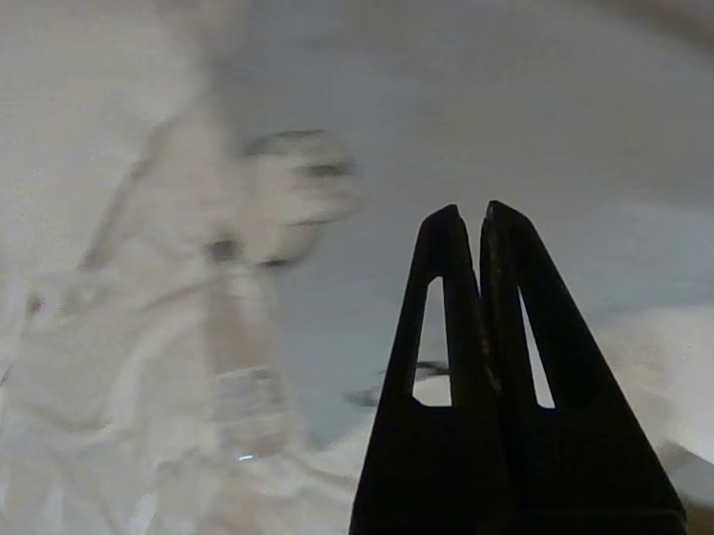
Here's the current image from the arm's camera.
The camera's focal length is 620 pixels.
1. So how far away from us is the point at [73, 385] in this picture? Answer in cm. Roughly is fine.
about 96 cm
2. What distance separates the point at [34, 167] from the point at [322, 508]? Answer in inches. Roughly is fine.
about 20 in
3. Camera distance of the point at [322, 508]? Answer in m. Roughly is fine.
about 0.64 m
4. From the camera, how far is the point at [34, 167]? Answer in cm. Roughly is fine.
about 75 cm
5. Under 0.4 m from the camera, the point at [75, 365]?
no
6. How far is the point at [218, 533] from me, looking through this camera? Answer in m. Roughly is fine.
about 0.74 m
